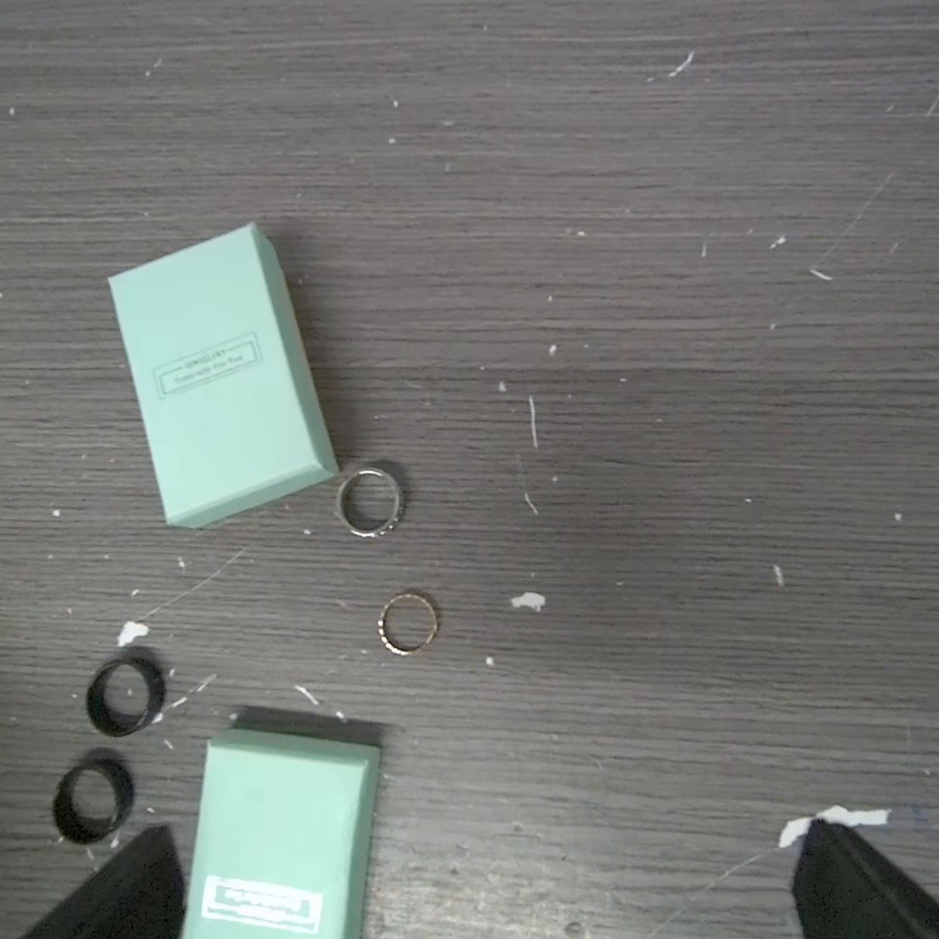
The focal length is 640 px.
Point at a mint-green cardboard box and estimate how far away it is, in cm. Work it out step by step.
Position in the image: (228, 402)
Edge pixels: (184, 249), (255, 506)
Span in the image = sqrt((255 - 184)^2 + (506 - 249)^2) = 267 px
Actual span: about 8.2 cm
Depth = focal length * actual span / span in the image = 640 * 8.2 / 267 = 19.7 cm
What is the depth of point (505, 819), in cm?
20.3
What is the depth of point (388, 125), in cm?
24.0
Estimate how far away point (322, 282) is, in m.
0.234
